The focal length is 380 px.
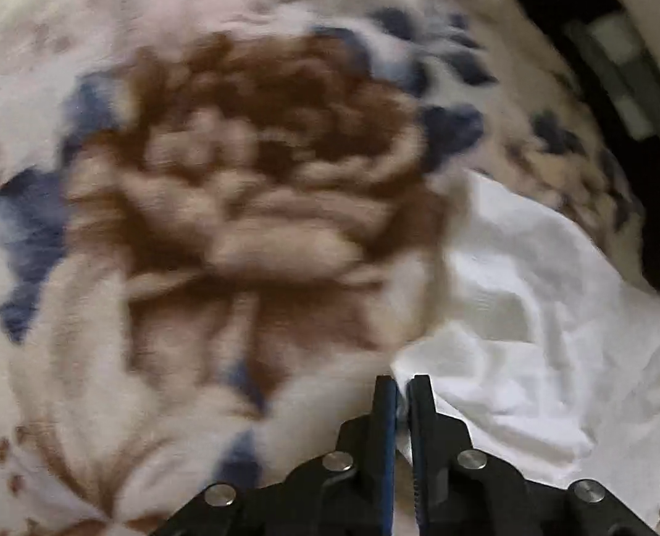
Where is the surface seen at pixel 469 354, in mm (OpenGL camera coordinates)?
(47, -30, -120)

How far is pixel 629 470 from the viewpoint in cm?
14.5

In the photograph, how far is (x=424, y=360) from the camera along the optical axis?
0.12 meters

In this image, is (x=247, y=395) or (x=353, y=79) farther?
(x=353, y=79)

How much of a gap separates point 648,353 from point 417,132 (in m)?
0.19

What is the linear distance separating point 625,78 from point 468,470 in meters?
0.21

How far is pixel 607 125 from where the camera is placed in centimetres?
16.4

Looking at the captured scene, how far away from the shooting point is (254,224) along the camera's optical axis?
0.12 m

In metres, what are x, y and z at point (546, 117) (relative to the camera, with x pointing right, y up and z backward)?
(0.101, 0.076, -0.150)

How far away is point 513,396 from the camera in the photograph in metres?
0.12

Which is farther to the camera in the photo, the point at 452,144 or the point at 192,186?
the point at 452,144

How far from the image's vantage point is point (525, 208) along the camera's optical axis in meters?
0.13

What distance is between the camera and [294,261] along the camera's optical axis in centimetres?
11.7

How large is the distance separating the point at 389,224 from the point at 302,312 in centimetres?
4.2

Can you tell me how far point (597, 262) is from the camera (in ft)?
0.46

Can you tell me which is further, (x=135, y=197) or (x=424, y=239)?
(x=424, y=239)

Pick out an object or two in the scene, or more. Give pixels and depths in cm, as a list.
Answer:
- blanket (178,175): 10.9 cm
- white shirt (536,310): 13.0 cm

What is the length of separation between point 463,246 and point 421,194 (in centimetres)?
2.5
